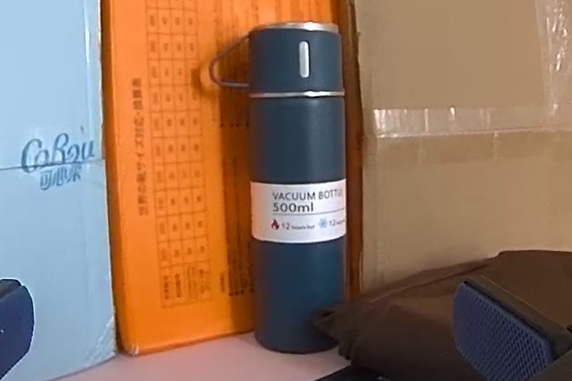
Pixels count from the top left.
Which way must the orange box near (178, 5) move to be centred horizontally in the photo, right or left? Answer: right
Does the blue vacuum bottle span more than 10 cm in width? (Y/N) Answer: N
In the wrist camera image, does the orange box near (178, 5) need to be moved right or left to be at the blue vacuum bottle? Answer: right
